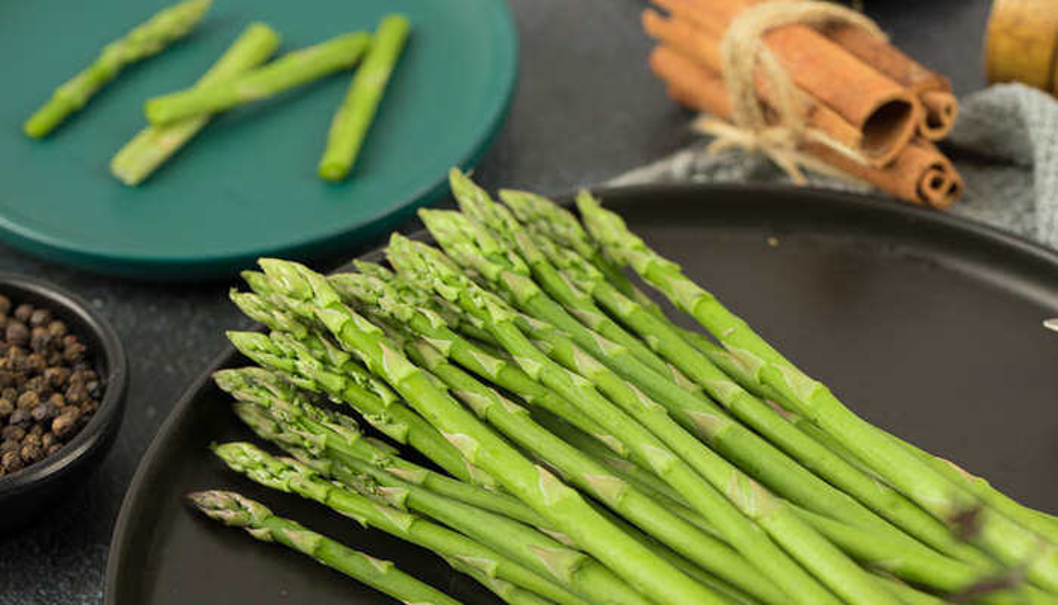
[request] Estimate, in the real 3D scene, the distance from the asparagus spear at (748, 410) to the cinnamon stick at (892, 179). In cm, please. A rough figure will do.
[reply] Roughly 14 centimeters in a straight line.
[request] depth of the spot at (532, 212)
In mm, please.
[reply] That's 419 millimeters.
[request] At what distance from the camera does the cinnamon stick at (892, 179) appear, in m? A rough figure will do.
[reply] Somewhere near 0.46 meters.
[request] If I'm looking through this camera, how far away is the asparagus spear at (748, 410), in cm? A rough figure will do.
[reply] Estimated at 35 centimeters.
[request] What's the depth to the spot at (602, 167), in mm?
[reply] Maybe 528 millimeters.
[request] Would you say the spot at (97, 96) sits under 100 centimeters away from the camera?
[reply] yes
